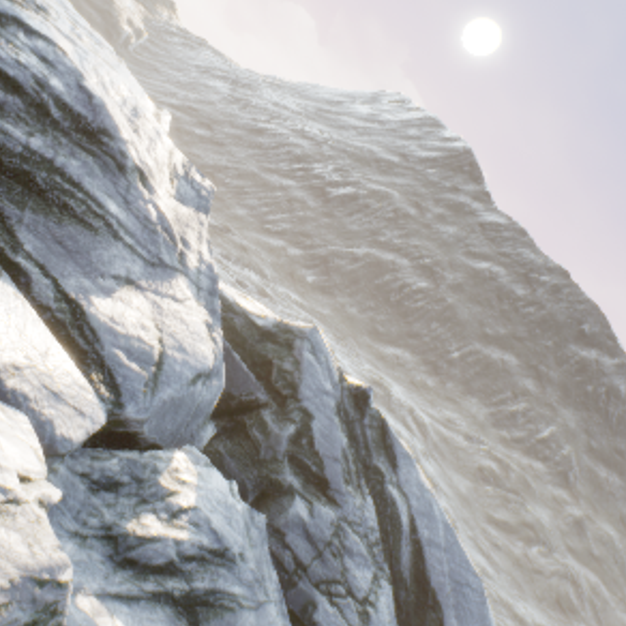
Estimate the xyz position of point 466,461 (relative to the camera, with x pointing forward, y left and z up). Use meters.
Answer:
(74.68, -14.53, -13.63)

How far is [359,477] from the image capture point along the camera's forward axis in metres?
22.5

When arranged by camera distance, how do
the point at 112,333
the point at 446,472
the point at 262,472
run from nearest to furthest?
1. the point at 112,333
2. the point at 262,472
3. the point at 446,472

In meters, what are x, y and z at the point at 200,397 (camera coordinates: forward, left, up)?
(16.55, 2.71, -1.82)

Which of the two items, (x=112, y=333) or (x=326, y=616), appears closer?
(x=112, y=333)

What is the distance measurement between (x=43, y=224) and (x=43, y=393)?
174 inches

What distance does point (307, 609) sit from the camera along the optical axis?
18625 mm

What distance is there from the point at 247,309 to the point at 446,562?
10095 mm

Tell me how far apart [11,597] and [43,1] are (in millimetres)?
15671

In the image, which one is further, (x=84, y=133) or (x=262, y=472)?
(x=262, y=472)

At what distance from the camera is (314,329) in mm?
23863

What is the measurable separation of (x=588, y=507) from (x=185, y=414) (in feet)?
268

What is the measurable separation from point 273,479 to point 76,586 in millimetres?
8867

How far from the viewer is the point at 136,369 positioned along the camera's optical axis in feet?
45.7

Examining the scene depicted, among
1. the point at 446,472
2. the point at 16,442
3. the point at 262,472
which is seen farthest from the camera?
the point at 446,472

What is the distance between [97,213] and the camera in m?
14.9

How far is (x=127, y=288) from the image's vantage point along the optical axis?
49.6 feet

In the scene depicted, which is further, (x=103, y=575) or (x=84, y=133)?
(x=84, y=133)

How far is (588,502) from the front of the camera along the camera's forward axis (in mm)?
89116

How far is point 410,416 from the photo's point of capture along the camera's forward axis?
69.3 metres

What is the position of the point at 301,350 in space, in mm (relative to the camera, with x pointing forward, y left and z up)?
(23153, 513, -1000)

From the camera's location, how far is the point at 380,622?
20386 mm

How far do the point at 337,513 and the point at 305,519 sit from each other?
1497 millimetres
